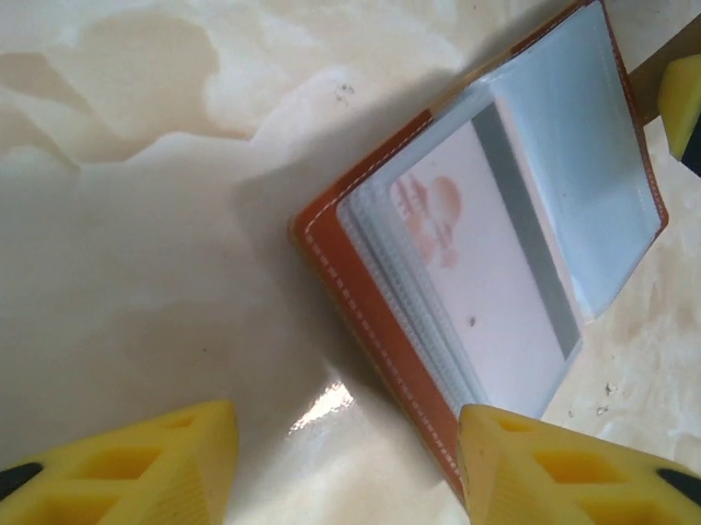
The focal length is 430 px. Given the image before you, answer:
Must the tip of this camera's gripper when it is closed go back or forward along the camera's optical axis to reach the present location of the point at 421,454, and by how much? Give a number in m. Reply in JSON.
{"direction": "forward", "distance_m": 0.034}

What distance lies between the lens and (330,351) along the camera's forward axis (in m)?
0.109

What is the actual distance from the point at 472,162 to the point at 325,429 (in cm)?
7.9

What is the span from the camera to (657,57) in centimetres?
16.3

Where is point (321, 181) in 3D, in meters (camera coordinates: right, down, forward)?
(-0.005, -0.021, 0.106)

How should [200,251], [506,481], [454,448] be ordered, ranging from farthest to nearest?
1. [454,448]
2. [200,251]
3. [506,481]

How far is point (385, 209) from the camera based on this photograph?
9.8 centimetres

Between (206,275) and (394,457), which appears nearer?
(206,275)

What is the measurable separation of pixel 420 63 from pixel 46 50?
0.090m

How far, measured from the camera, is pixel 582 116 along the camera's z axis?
144 millimetres

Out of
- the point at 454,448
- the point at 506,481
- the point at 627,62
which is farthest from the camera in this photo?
the point at 627,62

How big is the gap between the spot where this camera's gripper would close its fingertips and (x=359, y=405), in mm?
21

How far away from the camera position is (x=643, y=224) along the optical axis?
175 mm

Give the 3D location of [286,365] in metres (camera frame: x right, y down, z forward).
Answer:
(-0.014, 0.024, 0.103)

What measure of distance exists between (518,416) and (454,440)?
0.117ft

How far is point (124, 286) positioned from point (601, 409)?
0.195 m

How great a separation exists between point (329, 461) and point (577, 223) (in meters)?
0.111

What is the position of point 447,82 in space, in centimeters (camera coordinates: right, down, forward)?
(3.1, -5.5, 12.9)

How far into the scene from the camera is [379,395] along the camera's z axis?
0.388 feet

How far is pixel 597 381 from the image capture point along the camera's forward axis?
18.3 cm

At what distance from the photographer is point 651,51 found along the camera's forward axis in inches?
7.87

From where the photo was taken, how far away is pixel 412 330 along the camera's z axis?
4.09 inches

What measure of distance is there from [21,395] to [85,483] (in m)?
0.027

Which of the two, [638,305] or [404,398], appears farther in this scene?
[638,305]

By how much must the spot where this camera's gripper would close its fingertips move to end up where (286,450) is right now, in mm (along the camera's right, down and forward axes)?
(-14, 10, 9)

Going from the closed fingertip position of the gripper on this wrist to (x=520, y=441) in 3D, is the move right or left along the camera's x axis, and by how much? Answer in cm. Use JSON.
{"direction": "right", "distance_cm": 3.0}

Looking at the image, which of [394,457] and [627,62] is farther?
[627,62]
